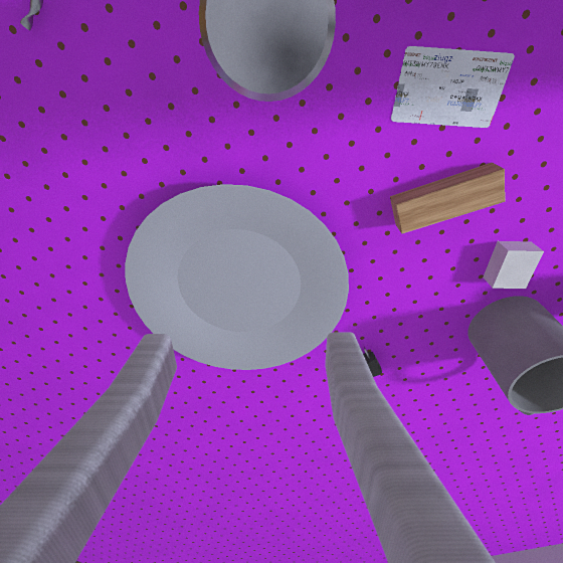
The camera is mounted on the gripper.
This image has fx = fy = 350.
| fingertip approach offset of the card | 25.0 centimeters. |
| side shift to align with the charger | 12.3 centimeters right. |
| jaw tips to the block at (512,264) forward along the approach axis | 23.7 centimeters. |
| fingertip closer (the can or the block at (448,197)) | The can. |
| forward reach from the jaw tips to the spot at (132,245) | 24.1 centimeters. |
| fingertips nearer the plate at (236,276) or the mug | The plate. |
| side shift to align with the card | 14.7 centimeters right. |
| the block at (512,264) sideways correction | 24.3 centimeters right. |
